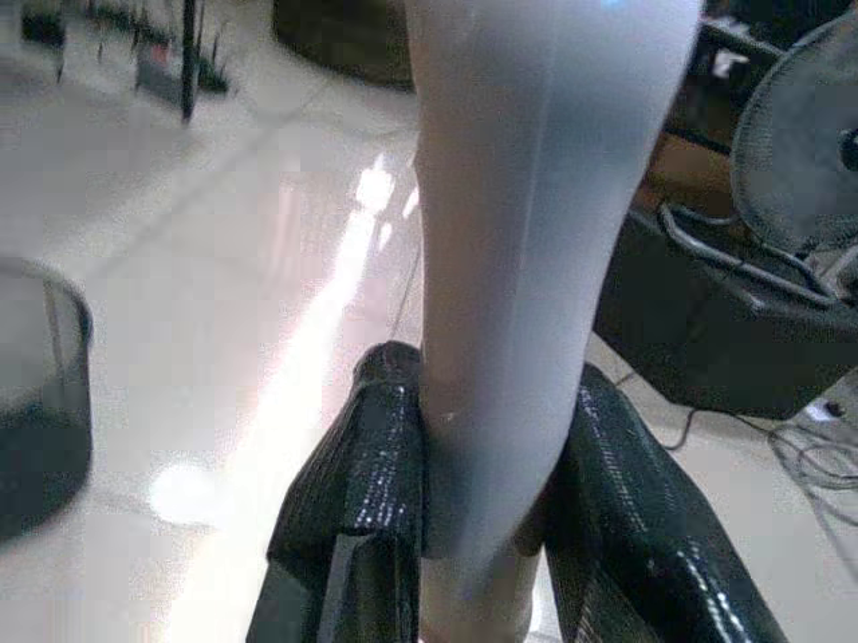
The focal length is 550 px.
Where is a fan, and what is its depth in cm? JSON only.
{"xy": [797, 127], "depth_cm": 95.0}
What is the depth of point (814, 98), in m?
0.924
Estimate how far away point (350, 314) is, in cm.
103.2
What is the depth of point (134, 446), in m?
0.718
